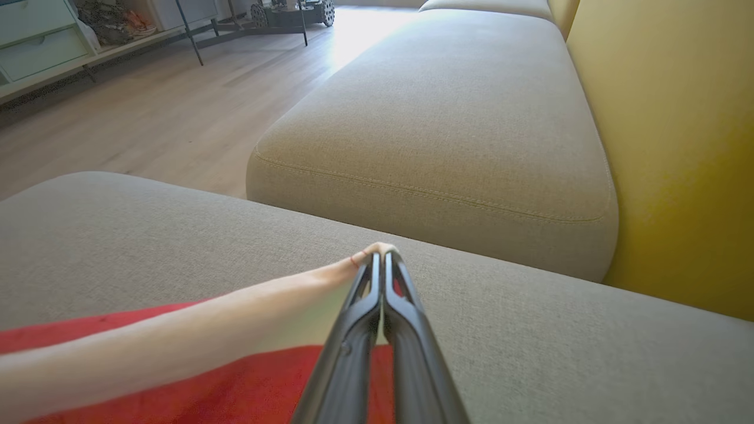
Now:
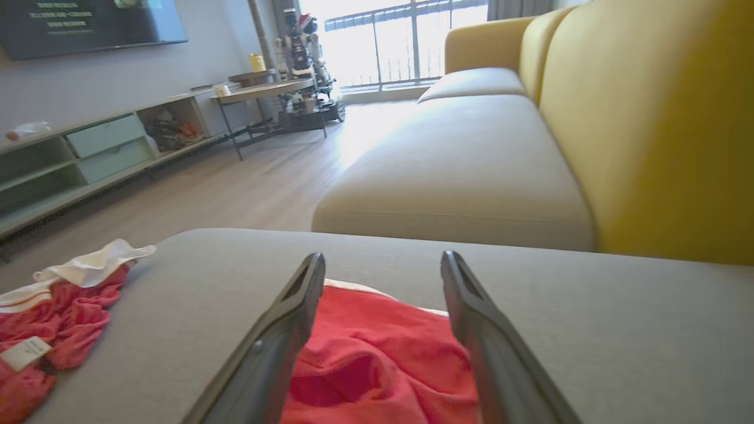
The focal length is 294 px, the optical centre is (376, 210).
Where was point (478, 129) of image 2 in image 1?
[486, 59]
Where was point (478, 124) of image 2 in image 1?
[487, 52]
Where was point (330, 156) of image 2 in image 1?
[308, 70]
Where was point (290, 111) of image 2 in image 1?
[266, 5]
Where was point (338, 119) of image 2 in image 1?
[324, 22]
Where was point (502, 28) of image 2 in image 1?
out of view
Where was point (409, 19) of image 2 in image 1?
out of view
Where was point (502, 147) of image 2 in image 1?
[515, 92]
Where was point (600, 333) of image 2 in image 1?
out of view
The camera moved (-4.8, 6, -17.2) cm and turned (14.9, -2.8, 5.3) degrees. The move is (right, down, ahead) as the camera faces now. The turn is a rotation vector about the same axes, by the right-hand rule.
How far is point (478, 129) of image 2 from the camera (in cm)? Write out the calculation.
In image 1: (486, 59)
Lens distortion: small
Corrected for the turn = (486, 59) rotated by (-14.9, 2.8, -5.3) degrees = (481, 135)
Parallax in y = 135 - 129 = 6 px, too small to triangulate
Depth ≈ 89.2 cm
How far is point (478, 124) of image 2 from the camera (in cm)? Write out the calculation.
In image 1: (487, 52)
Lens distortion: small
Corrected for the turn = (487, 52) rotated by (-14.9, 2.8, -5.3) degrees = (481, 129)
Parallax in y = 129 - 124 = 5 px, too small to triangulate
Depth ≈ 93.7 cm
